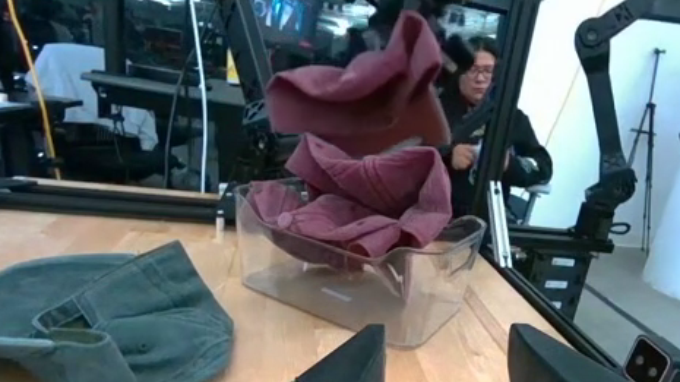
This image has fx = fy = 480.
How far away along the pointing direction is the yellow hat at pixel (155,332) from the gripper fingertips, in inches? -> The camera can't see the yellow hat from here.
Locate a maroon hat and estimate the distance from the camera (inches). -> (359,132), 20.4 inches
